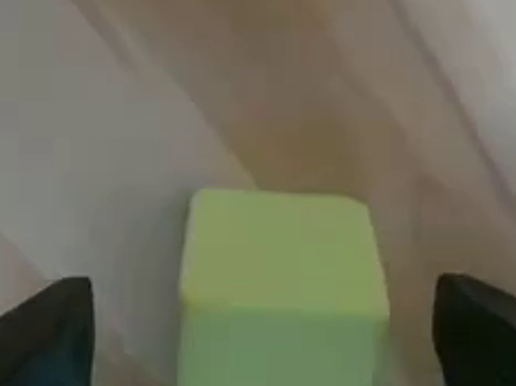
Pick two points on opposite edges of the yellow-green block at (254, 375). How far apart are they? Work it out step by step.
Physical size ≈ 2.7 cm
Endpoints: (178, 370), (373, 383)
Size in the image = √((373 - 178)² + (383 - 370)²) = 195 px
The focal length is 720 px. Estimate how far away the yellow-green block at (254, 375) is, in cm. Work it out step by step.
Distance from the camera = focal length × physical size / size in the image = 720 × 2.7 / 195 = 10.0 cm
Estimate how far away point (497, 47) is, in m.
0.107
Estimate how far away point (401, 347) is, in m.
0.140
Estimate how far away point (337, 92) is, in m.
0.112
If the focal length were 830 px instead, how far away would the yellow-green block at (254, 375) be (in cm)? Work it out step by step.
Distance from the camera = focal length × physical size / size in the image = 830 × 2.7 / 195 = 11.5 cm
